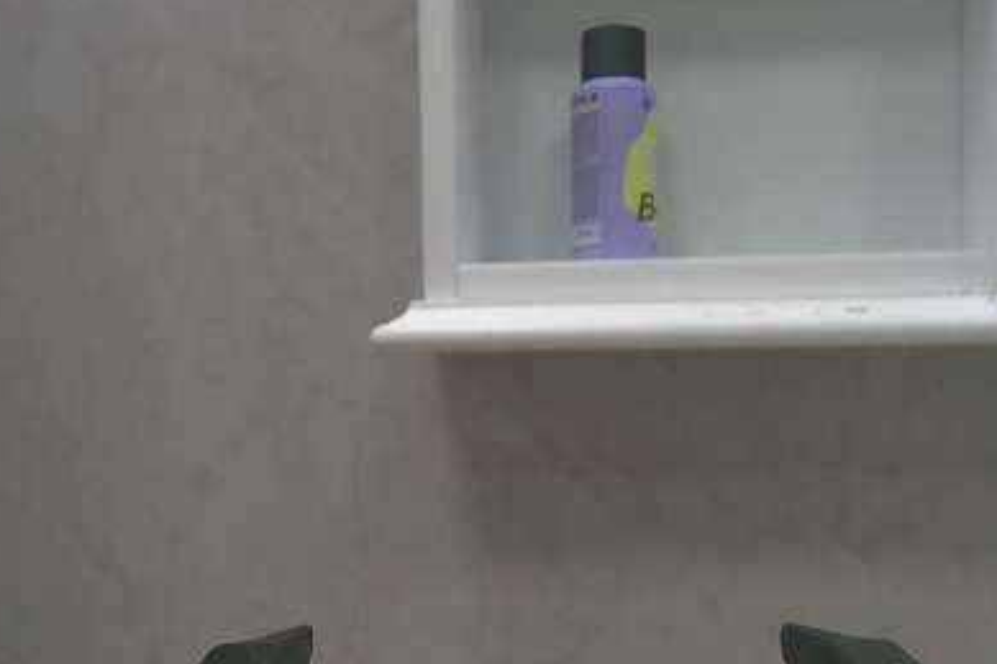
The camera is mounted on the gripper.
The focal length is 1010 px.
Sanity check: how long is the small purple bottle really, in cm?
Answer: 11.9 cm
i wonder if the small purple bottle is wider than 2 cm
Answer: Yes
